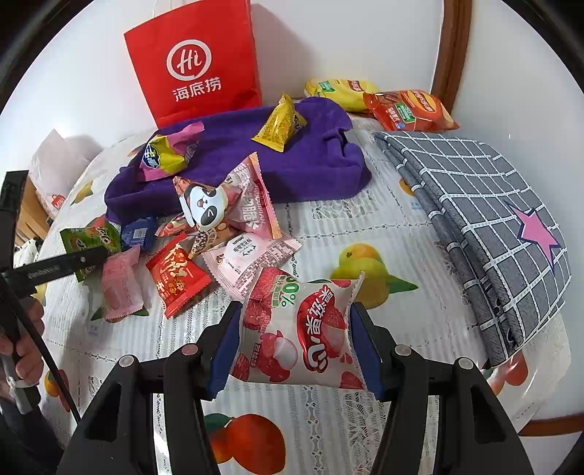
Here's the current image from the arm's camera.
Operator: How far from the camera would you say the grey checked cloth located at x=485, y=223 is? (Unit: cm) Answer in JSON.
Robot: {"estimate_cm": 17.3}
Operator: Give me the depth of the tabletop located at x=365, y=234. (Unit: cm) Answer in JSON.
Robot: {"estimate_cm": 20.8}
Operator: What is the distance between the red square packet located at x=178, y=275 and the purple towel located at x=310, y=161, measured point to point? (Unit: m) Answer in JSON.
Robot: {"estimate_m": 0.206}
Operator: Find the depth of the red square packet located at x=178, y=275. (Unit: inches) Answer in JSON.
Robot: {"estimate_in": 6.6}
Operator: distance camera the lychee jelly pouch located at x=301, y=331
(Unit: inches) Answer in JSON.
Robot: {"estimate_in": 3.8}
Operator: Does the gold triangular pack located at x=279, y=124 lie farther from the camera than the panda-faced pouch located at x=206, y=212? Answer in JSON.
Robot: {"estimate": true}
